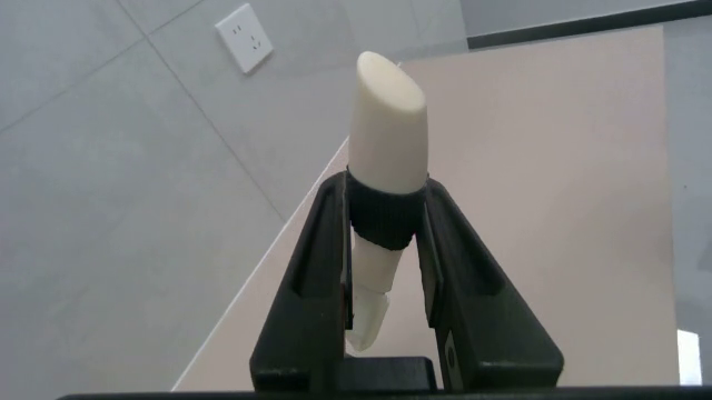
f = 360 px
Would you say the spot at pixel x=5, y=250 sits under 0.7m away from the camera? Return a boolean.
true
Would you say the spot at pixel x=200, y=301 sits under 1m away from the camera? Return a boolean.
true
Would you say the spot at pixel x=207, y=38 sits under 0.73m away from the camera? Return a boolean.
true
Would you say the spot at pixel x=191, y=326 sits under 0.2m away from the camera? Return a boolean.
false
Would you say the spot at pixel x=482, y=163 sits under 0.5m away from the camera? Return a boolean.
false
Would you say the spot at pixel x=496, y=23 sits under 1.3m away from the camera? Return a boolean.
false
